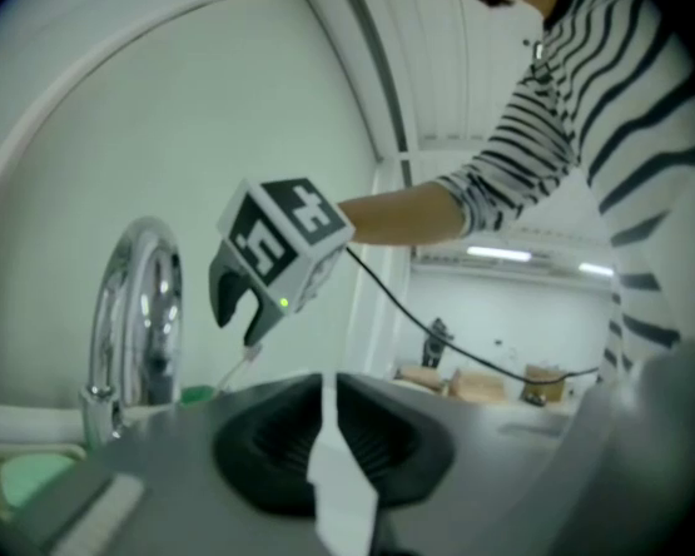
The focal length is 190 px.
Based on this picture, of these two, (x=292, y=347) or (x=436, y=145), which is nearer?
(x=292, y=347)

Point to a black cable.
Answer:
(402, 309)

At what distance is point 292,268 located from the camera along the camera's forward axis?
0.114m

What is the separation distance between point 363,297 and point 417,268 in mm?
2803

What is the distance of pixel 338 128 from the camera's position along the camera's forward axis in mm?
872

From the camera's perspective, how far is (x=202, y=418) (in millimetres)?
45

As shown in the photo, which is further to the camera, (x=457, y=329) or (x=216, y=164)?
(x=457, y=329)

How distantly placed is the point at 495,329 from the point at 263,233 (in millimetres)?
4257

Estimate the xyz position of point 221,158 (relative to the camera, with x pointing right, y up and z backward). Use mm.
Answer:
(-287, 282, -340)

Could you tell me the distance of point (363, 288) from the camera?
52.86 inches

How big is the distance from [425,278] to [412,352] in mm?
1480

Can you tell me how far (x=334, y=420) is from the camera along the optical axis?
37.9cm

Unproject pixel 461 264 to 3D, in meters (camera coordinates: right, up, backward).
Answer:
(2.243, 0.262, -3.473)

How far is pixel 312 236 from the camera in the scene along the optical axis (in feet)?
0.378

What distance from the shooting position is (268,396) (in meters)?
0.071

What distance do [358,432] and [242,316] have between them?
47.4cm

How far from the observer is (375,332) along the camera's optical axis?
1292 mm

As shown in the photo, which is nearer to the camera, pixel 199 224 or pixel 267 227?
pixel 267 227
